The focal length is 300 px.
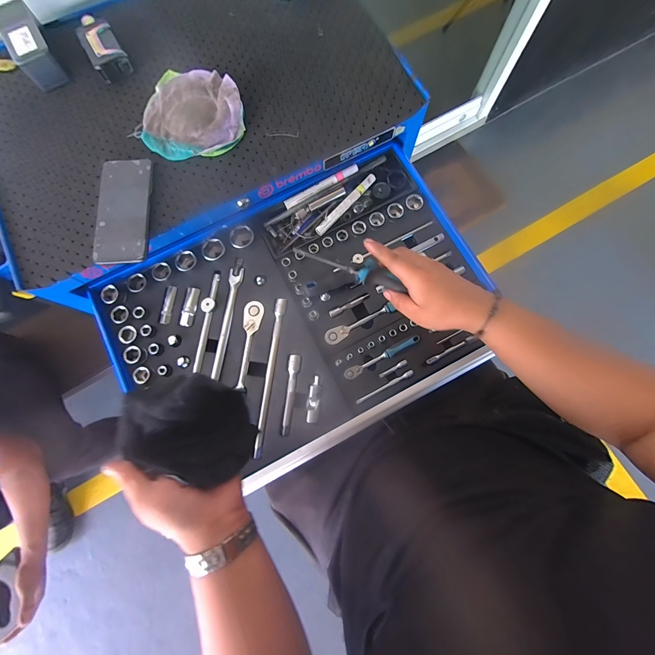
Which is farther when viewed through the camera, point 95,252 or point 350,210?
point 350,210

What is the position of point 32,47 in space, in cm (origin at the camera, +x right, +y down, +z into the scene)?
(-44.2, -42.1, 44.8)

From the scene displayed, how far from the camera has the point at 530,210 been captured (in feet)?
6.063

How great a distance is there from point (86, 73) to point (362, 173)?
0.476 metres

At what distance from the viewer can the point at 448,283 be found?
14.30 inches

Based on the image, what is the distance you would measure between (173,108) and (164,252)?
218mm

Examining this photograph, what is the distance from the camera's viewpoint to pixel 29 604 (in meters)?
0.695

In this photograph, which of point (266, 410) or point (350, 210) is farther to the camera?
point (350, 210)

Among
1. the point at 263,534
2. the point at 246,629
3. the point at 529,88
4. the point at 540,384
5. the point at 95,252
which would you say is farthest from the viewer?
the point at 529,88

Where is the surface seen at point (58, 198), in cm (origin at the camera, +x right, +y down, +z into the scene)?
(-40.6, -19.4, 45.0)

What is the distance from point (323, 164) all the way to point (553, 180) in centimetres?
199.9

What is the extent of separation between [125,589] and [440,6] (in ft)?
10.389

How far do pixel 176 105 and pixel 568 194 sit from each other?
2.265 meters

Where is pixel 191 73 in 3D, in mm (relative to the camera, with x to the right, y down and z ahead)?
(-219, -407, 479)

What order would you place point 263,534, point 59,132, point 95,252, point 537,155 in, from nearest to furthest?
1. point 95,252
2. point 59,132
3. point 263,534
4. point 537,155

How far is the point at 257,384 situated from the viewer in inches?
18.59

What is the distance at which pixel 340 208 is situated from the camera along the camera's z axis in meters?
0.507

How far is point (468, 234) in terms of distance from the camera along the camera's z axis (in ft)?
5.365

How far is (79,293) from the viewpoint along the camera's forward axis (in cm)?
47.9

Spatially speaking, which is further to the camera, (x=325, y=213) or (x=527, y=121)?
(x=527, y=121)

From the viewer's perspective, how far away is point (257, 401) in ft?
1.530

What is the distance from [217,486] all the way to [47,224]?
455 mm

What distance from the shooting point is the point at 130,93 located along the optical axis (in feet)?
1.589
